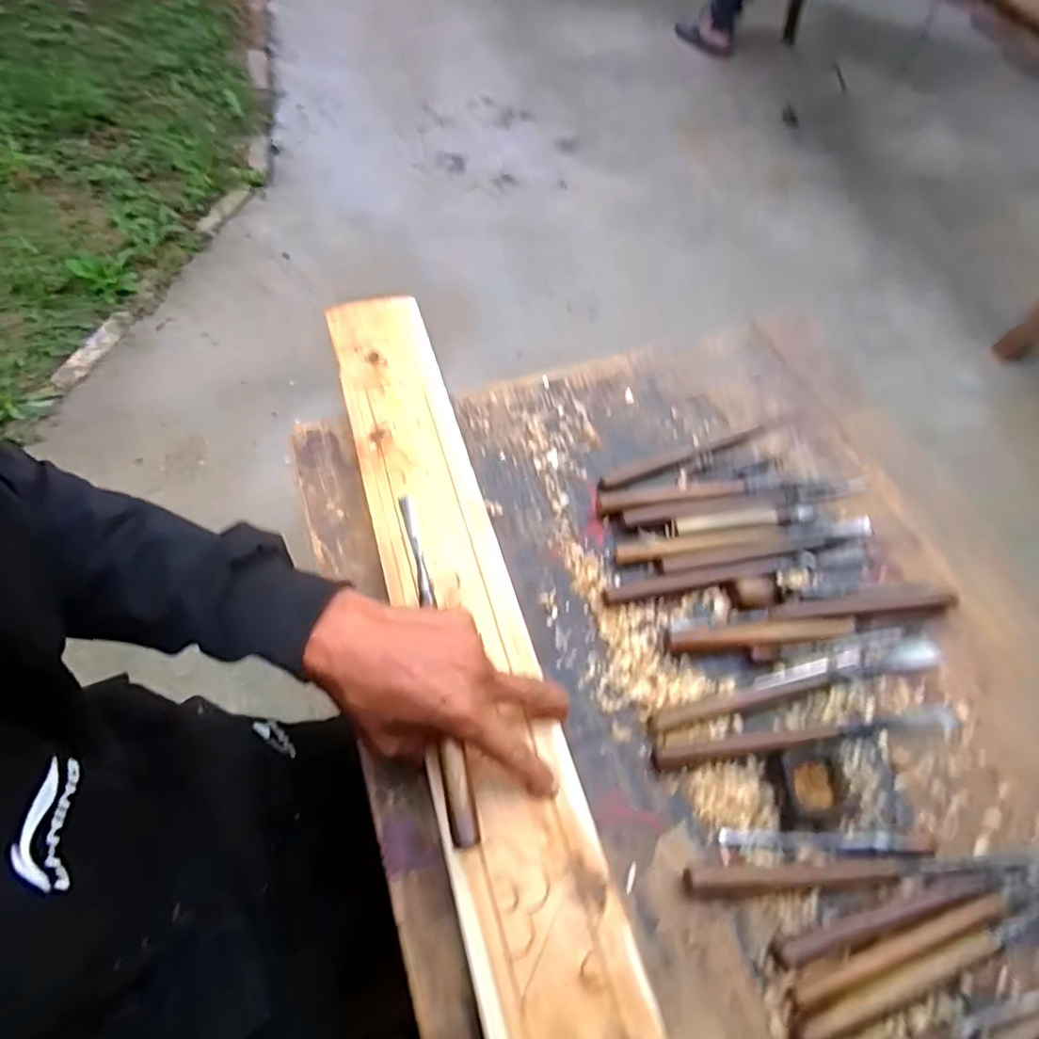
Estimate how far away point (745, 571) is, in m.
0.543
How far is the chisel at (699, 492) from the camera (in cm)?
59.3
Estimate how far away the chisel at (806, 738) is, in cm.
47.5
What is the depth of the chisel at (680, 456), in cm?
62.7
